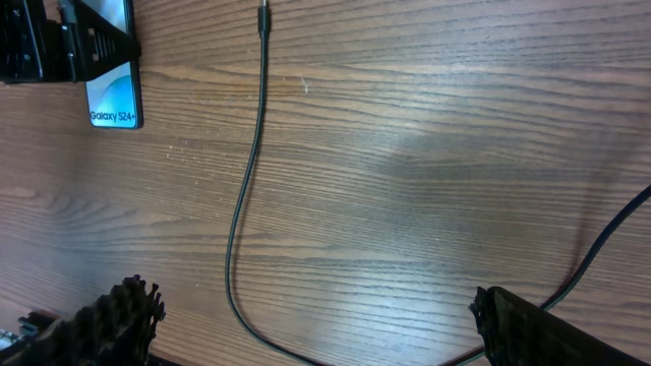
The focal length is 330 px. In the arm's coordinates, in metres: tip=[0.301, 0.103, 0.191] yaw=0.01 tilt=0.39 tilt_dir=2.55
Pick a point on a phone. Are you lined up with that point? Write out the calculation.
Phone: pixel (114, 89)
Going straight down, the gripper lands at: (398, 175)
Gap right in the image: about -0.307 m
Gap up in the image: about 0.076 m
Image right, in the arm's axes = (cos(yaw), sin(yaw)) = (cos(0.01), sin(0.01)) = (1.000, 0.010)
Image up, in the arm's axes = (-sin(yaw), cos(yaw)) = (-0.010, 1.000)
Move = gap right * image right + gap up * image up = -0.307 * (1.000, 0.010) + 0.076 * (-0.010, 1.000) = (-0.308, 0.073) m
New position = tip + move = (0.301, 0.103) + (-0.308, 0.073) = (-0.007, 0.176) m
Length of the move = sqrt((-0.308)^2 + 0.073^2) = 0.317 m
Lined up (within 0.02 m)? 0.317 >= 0.02, so no
